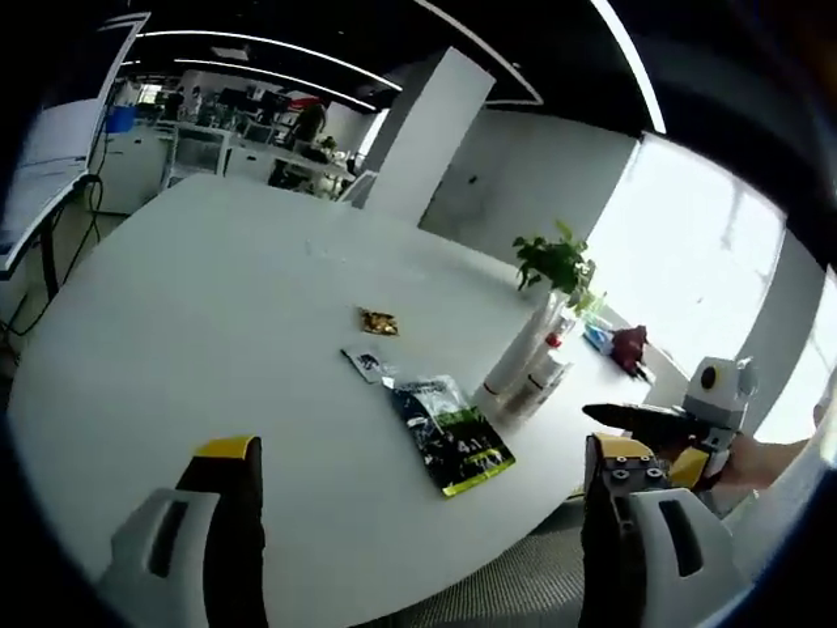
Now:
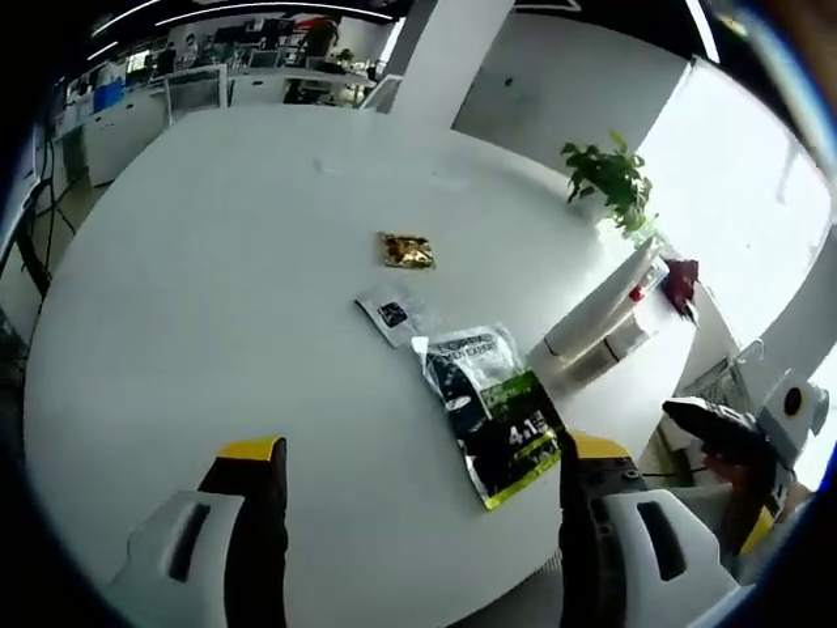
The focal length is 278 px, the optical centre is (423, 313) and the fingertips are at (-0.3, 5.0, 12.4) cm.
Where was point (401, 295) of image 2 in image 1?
[374, 350]
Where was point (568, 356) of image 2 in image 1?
[503, 395]
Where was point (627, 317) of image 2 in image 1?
[545, 356]
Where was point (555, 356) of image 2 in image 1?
[493, 395]
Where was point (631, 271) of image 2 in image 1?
[541, 317]
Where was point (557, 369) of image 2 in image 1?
[497, 407]
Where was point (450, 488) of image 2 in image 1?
[412, 482]
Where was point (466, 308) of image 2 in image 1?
[422, 363]
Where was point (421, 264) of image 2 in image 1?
[389, 333]
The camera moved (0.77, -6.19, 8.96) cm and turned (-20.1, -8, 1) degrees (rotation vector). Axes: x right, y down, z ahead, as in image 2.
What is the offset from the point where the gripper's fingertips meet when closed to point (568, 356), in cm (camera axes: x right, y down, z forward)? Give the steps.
Match in image 1: (503, 395)
Lens distortion: large, but it mostly cancels out here
Corrected for the turn = (503, 395) rotated by (20.1, 8, -1) degrees = (544, 295)
Disparity in y = 295 − 356 = -61 px
Pixels from centre = 295 − 313 = -18 px
Depth = (focal length × move down − pixels from centre × move ahead) ÷ disparity = (278 × (-6.19) − (-18) × 8.96) ÷ (-61) = (-1720.82 − (-161.28)) ÷ (-61) = -1559.54 ÷ (-61) = 25.6 cm
Right of the camera ≈ 14.9 cm
Down from the camera ≈ 4.4 cm
Offset = (right, down, depth) − fingertips = (14.9, 4.4, 25.6) − (-0.3, 5.0, 12.4) = (15.2, -0.6, 13.2) cm
Between the fingers? no
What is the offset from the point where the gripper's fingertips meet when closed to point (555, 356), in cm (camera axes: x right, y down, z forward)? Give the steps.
Match in image 1: (493, 395)
Lens distortion: small
Corrected for the turn = (493, 395) rotated by (20.1, 8, -1) degrees = (533, 295)
Disparity in y = 295 − 356 = -61 px
Pixels from centre = 295 − 313 = -18 px
Depth = (focal length × move down − pixels from centre × move ahead) ÷ disparity = (278 × (-6.19) − (-18) × 8.96) ÷ (-61) = (-1720.82 − (-161.28)) ÷ (-61) = -1559.54 ÷ (-61) = 25.6 cm
Right of the camera ≈ 13.3 cm
Down from the camera ≈ 4.3 cm
Offset = (right, down, depth) − fingertips = (13.3, 4.3, 25.6) − (-0.3, 5.0, 12.4) = (13.6, -0.7, 13.2) cm
Between the fingers? no
